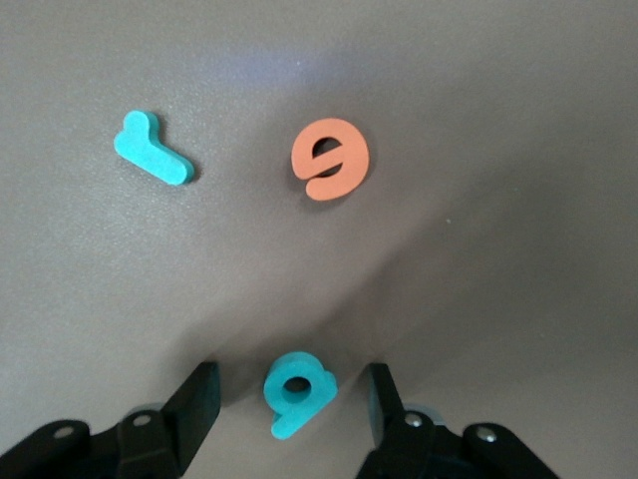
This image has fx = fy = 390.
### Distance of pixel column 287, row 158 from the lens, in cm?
I'd say 13.3cm.

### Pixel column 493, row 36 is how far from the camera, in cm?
The depth is 12.6cm.

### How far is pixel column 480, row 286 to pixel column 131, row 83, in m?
0.143m

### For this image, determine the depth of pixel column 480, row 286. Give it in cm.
It's 14.4cm away.

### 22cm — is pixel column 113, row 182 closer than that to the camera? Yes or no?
Yes.

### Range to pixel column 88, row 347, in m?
Looks like 0.146m.

